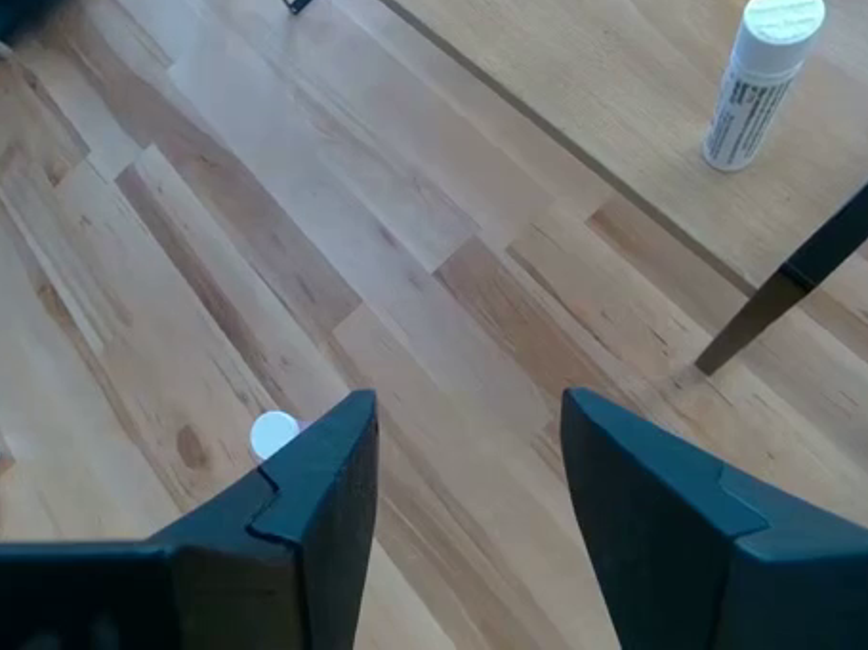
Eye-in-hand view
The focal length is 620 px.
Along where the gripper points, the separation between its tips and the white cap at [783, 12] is 0.076 metres.
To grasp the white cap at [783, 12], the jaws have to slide right.
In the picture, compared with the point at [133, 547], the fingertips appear higher.
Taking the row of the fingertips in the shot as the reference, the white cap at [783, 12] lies above it.
